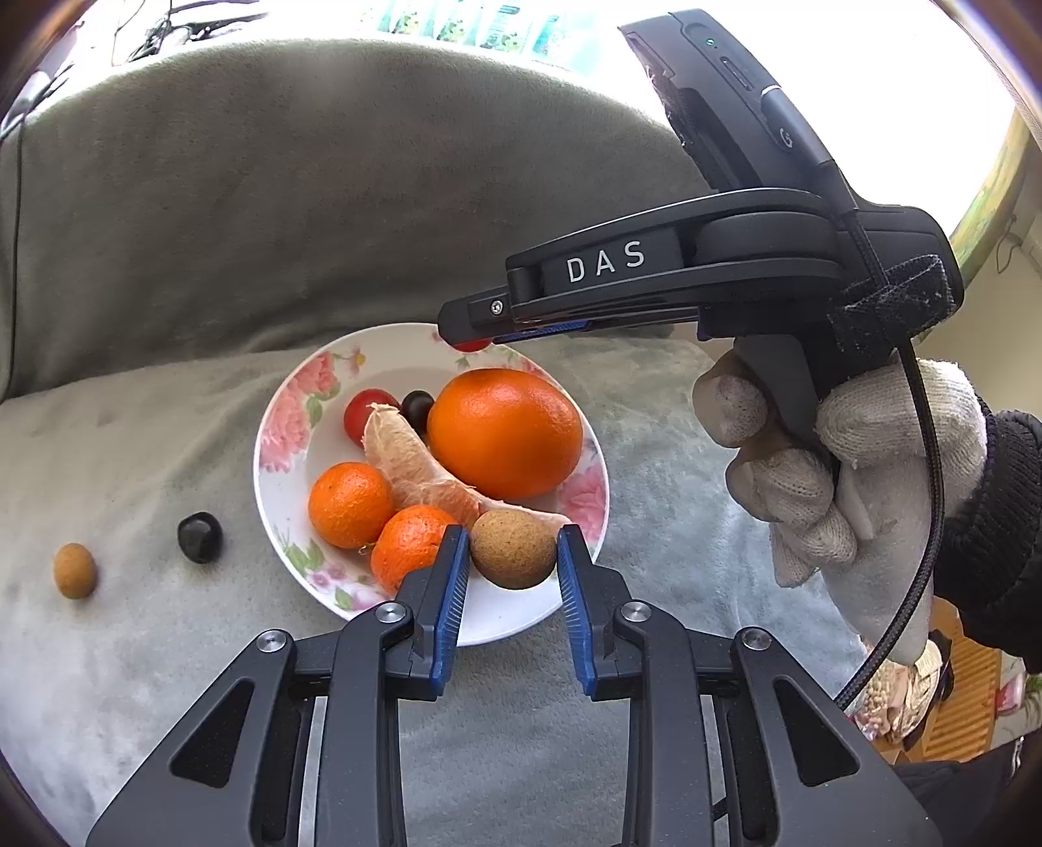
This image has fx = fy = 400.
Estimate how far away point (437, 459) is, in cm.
18.7
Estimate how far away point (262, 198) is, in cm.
16.1
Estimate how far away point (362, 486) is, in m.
0.15
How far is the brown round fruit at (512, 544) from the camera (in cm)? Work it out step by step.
Real span ≈ 2.4 cm
Opposite edges: (507, 589), (517, 510)
Span in pixels = √((517 − 507)² + (589 − 510)²) = 80 px
Distance = focal length × real span ÷ span in pixels = 400 × 2.4 ÷ 80 = 12.0 cm
